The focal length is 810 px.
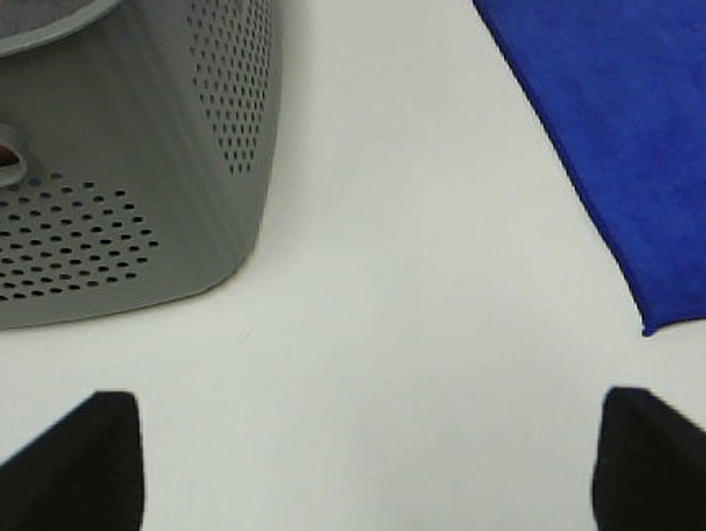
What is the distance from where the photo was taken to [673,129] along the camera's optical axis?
464 mm

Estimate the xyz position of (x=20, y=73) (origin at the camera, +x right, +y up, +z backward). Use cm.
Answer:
(-12.9, 7.5, -31.6)

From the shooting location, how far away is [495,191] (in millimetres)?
466

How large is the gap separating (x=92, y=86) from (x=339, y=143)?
21.0 centimetres

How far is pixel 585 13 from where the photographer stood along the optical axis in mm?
534

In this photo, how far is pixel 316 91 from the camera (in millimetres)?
550

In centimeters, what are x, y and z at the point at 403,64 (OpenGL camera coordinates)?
(3.4, 13.7, -54.8)

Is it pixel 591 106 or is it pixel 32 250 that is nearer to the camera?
pixel 32 250

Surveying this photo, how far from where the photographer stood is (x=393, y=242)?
46.0cm

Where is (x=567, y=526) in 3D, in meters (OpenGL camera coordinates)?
(0.091, -0.111, -0.351)

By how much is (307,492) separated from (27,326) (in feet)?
0.668

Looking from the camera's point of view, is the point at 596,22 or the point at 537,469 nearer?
the point at 537,469

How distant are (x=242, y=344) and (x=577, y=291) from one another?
0.586 feet

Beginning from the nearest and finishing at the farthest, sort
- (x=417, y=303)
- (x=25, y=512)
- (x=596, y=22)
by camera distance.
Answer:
(x=25, y=512)
(x=417, y=303)
(x=596, y=22)

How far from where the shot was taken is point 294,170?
510 mm

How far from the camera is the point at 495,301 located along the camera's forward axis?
1.387 ft

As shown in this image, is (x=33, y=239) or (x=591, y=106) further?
(x=591, y=106)

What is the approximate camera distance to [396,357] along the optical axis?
1.361ft

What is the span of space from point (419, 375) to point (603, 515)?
11.34 inches

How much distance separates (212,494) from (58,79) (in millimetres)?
201

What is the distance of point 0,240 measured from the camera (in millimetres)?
401

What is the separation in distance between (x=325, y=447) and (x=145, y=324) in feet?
0.442

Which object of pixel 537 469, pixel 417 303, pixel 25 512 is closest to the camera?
pixel 25 512
